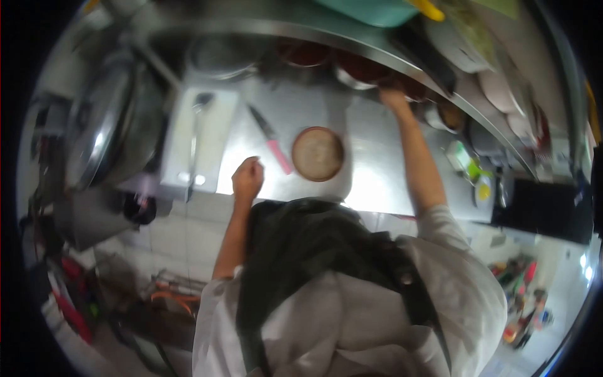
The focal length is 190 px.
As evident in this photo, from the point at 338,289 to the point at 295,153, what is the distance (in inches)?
17.44

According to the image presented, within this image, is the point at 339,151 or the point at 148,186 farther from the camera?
the point at 148,186

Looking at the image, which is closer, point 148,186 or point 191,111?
point 191,111

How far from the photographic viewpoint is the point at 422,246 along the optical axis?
234 mm

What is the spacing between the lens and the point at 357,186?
6.298ft

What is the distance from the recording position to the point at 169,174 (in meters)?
0.531

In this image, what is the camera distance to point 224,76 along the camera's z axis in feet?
1.601

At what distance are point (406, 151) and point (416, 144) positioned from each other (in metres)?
0.033

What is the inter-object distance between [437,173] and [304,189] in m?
0.398

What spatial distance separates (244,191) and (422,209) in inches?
17.23

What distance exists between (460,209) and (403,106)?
0.803 meters

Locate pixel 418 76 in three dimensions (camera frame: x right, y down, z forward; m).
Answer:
(0.203, -0.218, 0.282)

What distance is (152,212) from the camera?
41.02 inches

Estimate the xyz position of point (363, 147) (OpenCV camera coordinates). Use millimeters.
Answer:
(456, -386, 1666)

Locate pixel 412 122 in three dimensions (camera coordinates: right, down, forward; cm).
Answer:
(23.5, -15.9, 38.9)

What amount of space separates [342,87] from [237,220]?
551 millimetres

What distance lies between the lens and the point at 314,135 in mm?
571

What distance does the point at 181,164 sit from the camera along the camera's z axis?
509 millimetres

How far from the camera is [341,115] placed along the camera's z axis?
2.069ft

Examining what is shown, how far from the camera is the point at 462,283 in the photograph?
0.152 meters
